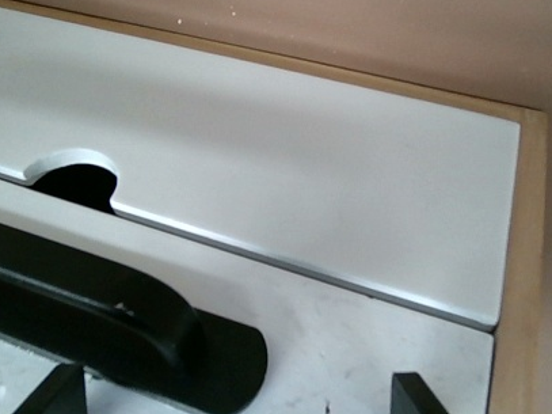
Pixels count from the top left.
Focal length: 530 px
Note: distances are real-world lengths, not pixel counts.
direct distance point (455, 216)–point (232, 288) = 83 millimeters.
direct distance point (514, 382)–point (290, 49) = 172 millimeters.
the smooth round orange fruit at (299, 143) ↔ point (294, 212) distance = No smooth round orange fruit in view.
handle in view = YES.
